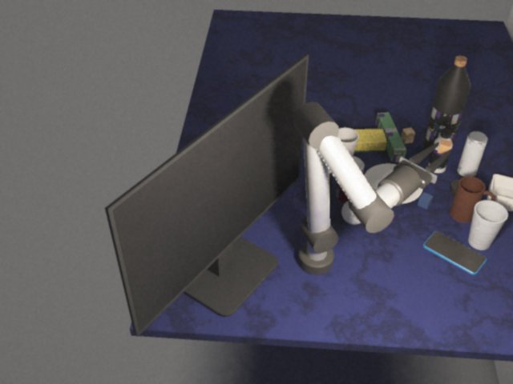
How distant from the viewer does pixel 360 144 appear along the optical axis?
5.968ft

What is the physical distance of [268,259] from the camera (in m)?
1.524

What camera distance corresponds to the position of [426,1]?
4600 millimetres

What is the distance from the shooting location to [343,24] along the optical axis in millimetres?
2414

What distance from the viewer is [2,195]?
10.003ft

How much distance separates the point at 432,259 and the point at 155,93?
8.297 ft

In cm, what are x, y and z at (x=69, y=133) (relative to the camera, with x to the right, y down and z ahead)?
(-104.7, -33.0, 341.5)

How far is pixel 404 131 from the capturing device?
73.19 inches

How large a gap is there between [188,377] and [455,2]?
356.4cm

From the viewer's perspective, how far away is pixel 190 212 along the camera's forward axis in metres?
1.219

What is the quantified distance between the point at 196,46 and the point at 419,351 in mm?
3149

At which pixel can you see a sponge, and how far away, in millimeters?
(370, 141), 1818 millimeters

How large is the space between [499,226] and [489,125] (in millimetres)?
559

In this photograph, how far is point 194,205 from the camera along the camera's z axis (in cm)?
122.0

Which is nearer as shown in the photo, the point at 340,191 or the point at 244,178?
the point at 244,178

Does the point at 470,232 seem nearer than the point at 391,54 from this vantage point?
Yes

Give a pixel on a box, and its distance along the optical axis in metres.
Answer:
(391, 137), 1.822 metres

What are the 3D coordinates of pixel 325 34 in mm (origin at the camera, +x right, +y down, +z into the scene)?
(268, -612, 2358)

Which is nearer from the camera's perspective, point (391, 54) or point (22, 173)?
point (391, 54)
